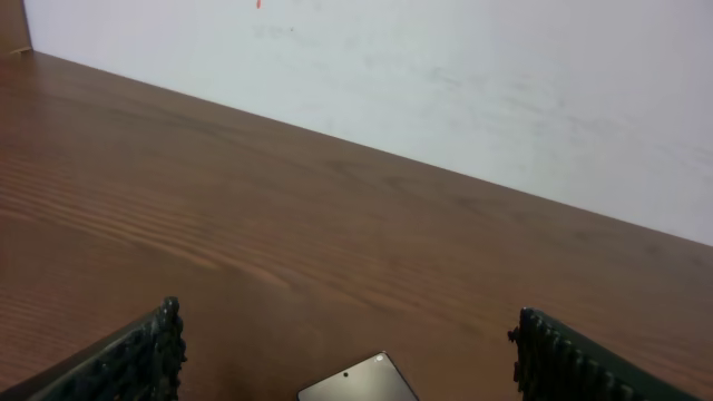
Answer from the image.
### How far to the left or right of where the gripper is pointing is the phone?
Looks like 8 millimeters right.

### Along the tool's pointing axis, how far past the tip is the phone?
Roughly 99 millimeters.

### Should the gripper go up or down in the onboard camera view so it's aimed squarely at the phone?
It's down.

